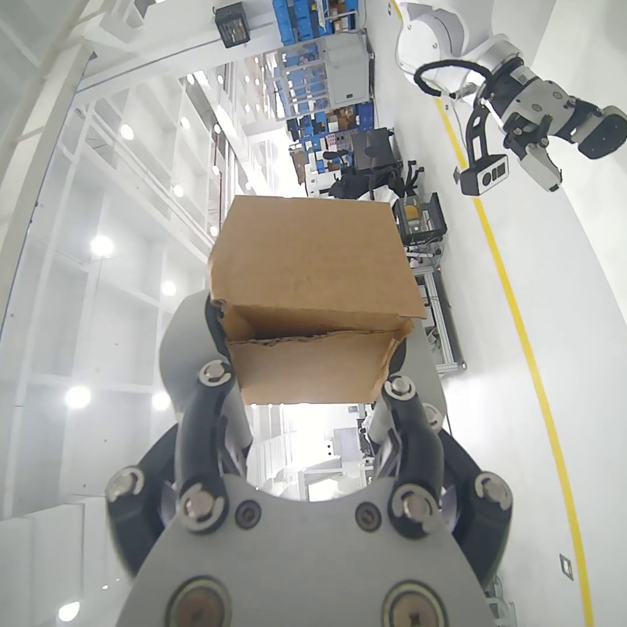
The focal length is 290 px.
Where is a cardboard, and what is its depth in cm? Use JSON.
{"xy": [313, 286], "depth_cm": 10.2}
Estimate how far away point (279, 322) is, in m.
0.101
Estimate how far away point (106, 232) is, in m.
5.654
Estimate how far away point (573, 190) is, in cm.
49.2
